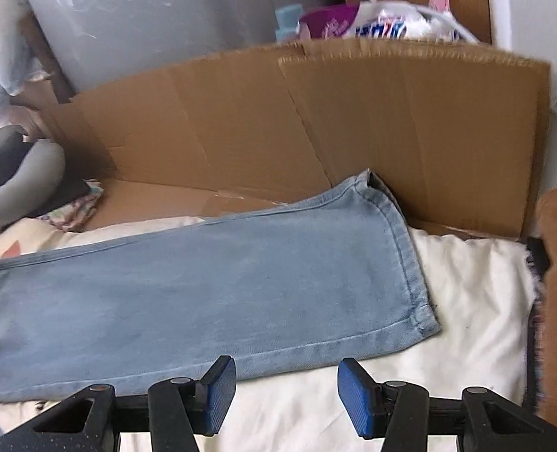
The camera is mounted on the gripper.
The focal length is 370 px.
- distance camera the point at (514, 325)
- approximately 27.1 cm
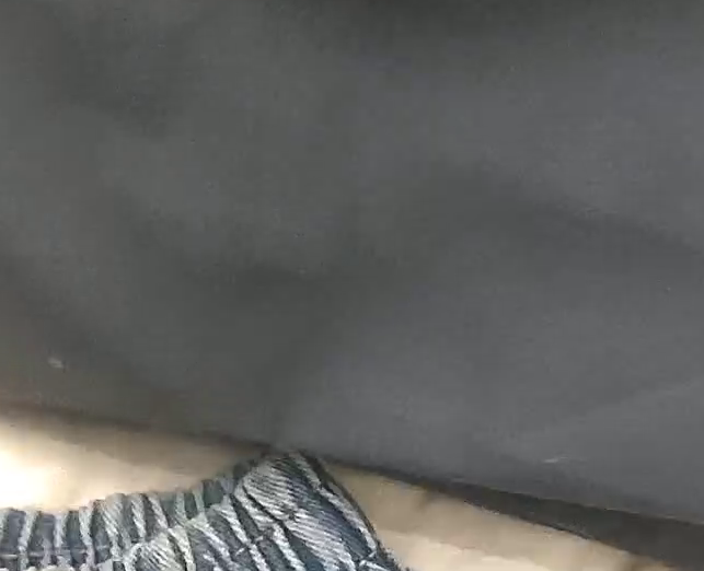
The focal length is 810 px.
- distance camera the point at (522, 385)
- approximately 14.4 cm
